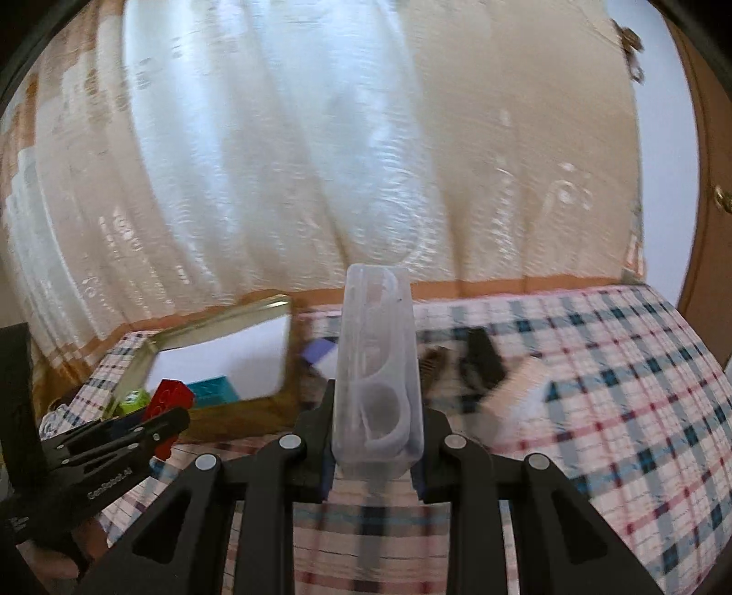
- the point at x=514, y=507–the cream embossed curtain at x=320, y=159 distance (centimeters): 36.6
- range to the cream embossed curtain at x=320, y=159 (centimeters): 30.7
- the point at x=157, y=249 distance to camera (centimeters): 37.6
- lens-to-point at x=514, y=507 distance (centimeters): 6.0
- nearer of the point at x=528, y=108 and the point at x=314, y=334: point at x=528, y=108
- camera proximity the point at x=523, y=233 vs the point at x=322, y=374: point at x=322, y=374
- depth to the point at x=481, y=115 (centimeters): 24.4
